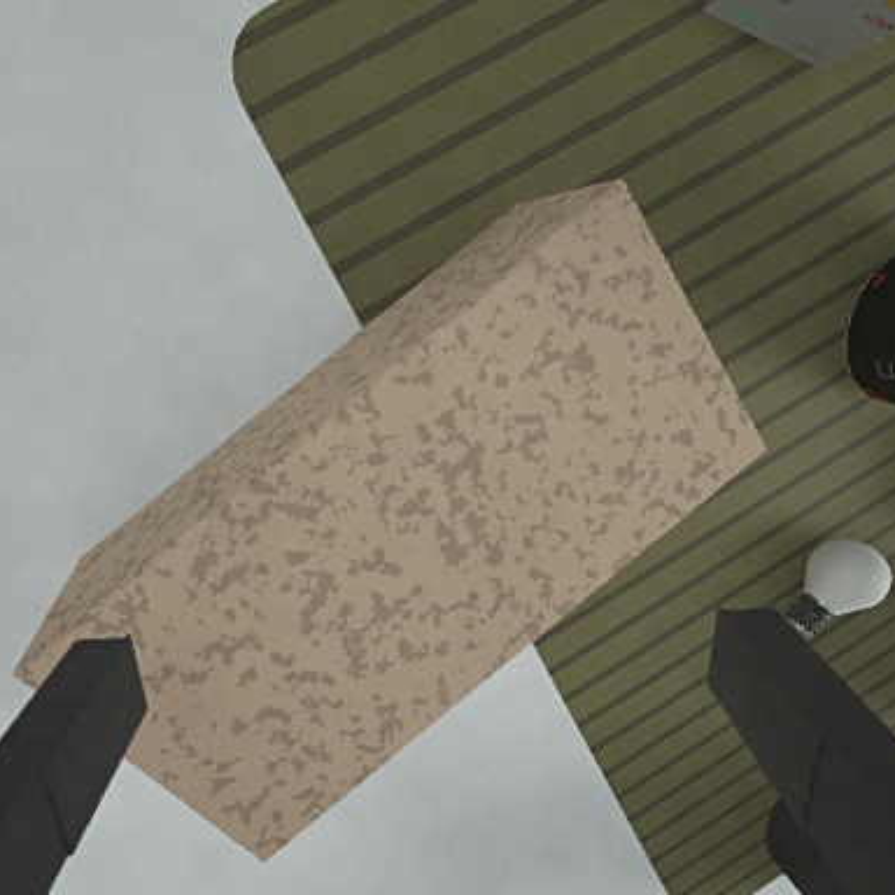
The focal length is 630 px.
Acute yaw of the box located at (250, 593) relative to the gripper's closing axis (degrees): 34
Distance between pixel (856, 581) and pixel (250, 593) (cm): 20.7
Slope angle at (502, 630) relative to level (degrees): 0
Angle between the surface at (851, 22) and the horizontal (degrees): 90
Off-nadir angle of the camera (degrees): 23
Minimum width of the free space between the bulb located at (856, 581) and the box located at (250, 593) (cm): 9.4
